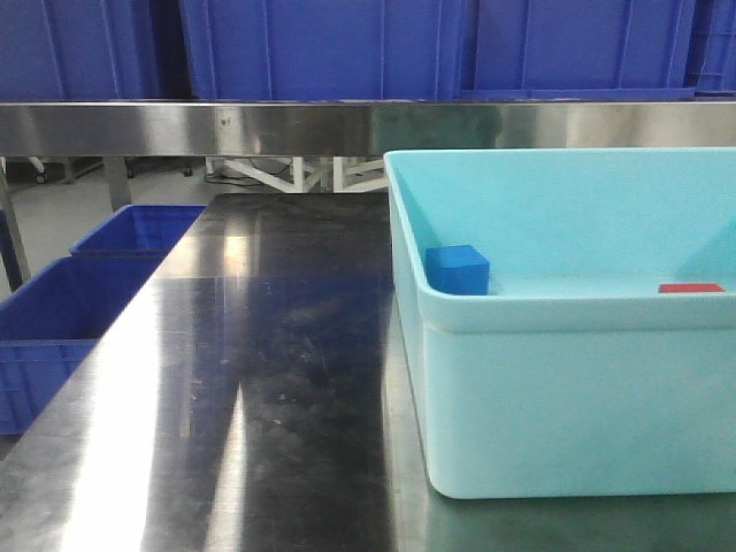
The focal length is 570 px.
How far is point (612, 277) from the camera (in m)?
0.445
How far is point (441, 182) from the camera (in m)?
0.419
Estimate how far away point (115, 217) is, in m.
1.380
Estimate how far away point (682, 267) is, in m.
0.446
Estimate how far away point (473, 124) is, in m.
0.636
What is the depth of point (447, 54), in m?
0.686
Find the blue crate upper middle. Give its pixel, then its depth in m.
(236, 51), 0.681 m
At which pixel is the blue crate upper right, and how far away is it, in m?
(508, 50), 0.783 m
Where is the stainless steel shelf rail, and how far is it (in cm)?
(155, 129), 63.3 cm
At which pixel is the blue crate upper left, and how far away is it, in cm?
(51, 50), 65.7 cm
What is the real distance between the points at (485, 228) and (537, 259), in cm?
4.9
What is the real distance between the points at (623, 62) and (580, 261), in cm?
49.5
